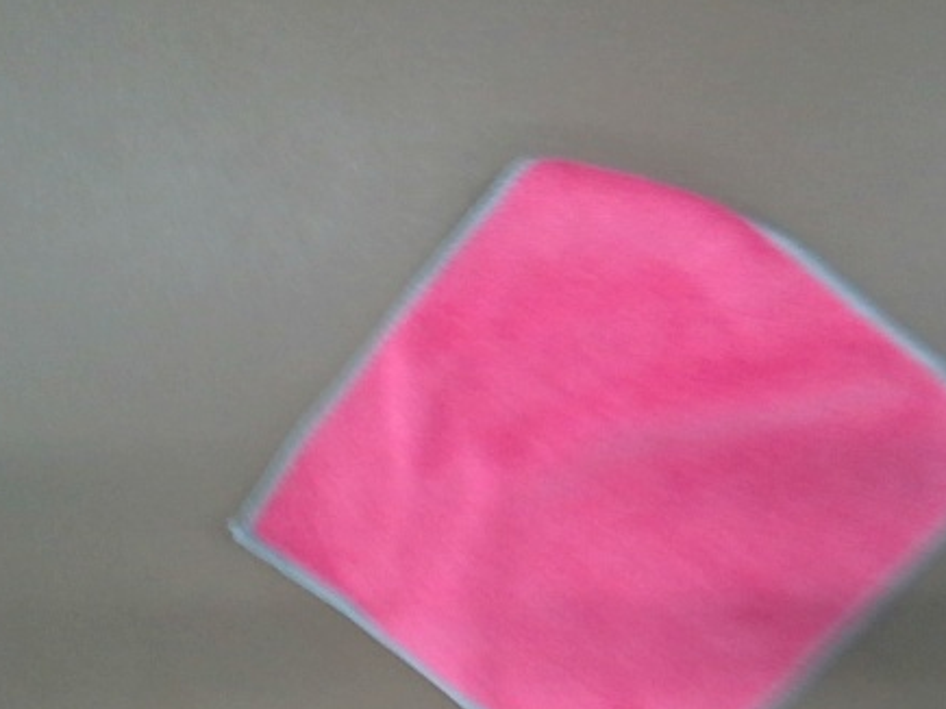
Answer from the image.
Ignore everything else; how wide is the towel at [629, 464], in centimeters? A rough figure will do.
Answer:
23 cm
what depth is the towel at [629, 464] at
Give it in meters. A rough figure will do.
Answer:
0.35 m
